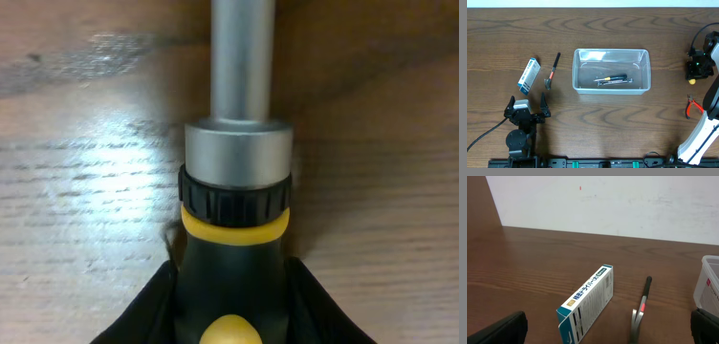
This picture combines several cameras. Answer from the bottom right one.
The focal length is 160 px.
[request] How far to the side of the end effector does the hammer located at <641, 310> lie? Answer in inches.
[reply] 2.2 in right
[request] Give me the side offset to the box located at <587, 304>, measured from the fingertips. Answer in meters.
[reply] 0.040 m left
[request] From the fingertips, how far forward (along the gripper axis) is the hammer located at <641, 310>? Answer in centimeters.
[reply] Around 15.9 cm
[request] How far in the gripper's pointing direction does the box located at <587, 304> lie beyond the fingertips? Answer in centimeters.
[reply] Around 12.0 cm
